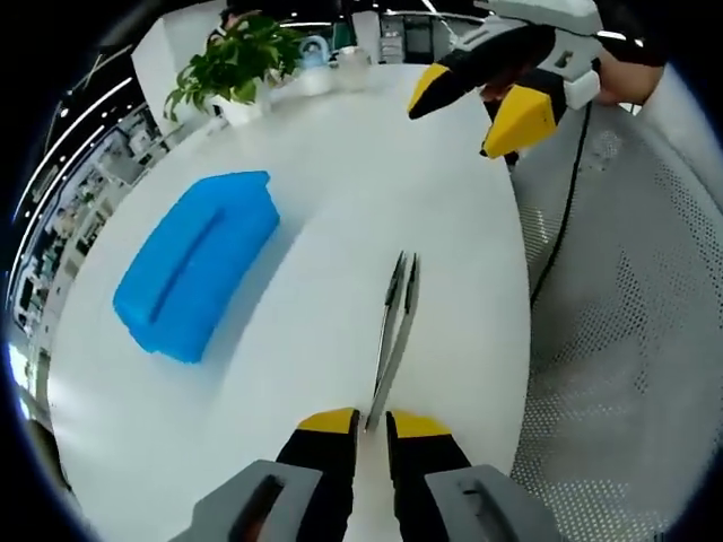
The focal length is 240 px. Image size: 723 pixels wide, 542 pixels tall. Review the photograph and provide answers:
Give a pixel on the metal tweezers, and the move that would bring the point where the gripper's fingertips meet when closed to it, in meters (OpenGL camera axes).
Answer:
[383,386], offset (0.002, 0.004, -0.016)

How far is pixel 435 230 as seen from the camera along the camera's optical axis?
7.37 inches

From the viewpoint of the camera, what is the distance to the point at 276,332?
15.4cm

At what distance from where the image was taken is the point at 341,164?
254mm

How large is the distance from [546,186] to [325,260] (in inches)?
9.02

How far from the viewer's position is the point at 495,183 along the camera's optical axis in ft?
0.71

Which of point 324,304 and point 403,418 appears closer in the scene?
point 403,418

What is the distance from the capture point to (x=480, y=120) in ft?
1.07

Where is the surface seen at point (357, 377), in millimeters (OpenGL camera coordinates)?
(-10, -50, -136)

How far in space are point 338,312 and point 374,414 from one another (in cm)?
7.1

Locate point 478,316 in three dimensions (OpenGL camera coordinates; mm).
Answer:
(69, -15, -148)

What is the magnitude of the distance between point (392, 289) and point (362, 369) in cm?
5.6

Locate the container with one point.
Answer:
[198,272]

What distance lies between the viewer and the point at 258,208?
176 mm

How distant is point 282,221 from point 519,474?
282 millimetres

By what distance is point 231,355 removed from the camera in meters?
0.15

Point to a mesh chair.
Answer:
(634, 339)

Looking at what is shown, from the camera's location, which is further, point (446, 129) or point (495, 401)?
point (446, 129)

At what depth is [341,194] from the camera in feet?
0.73

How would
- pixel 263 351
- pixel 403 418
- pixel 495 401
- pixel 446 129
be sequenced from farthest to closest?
pixel 446 129, pixel 263 351, pixel 495 401, pixel 403 418
